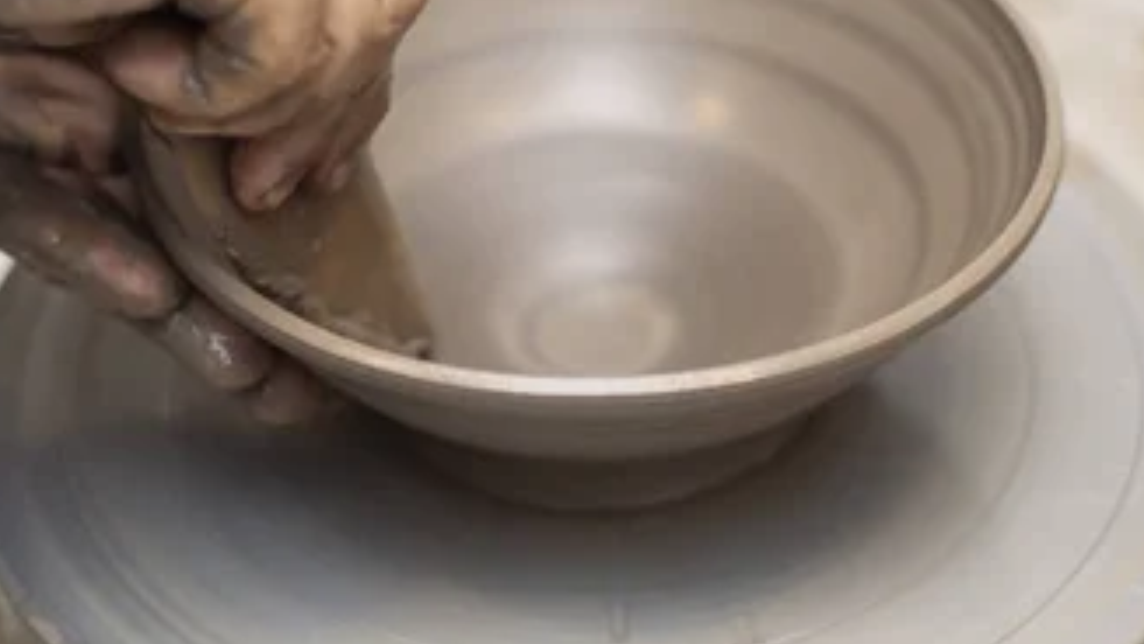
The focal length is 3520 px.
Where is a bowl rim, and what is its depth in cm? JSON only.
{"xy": [680, 379], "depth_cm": 72.2}
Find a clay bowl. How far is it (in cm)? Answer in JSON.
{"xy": [676, 176], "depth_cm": 90.8}
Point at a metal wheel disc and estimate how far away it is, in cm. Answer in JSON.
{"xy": [624, 631], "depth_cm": 77.3}
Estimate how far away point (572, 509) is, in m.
0.800
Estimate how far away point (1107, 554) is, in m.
0.780
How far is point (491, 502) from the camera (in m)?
0.805
